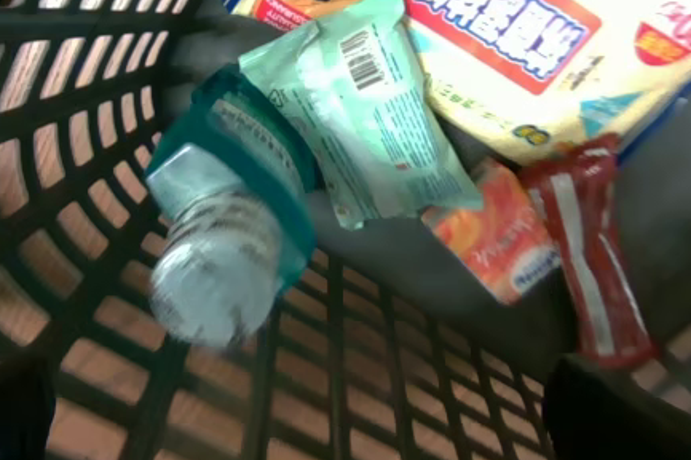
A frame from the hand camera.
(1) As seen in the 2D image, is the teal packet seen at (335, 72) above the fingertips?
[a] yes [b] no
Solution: [a] yes
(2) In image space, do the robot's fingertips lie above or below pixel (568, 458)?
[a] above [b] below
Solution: [a] above
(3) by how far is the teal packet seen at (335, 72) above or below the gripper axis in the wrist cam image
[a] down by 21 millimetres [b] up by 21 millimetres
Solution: [b] up by 21 millimetres
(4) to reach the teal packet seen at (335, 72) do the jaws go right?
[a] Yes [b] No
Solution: [a] Yes
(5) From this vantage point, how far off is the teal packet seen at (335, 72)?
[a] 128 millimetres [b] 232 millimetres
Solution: [b] 232 millimetres
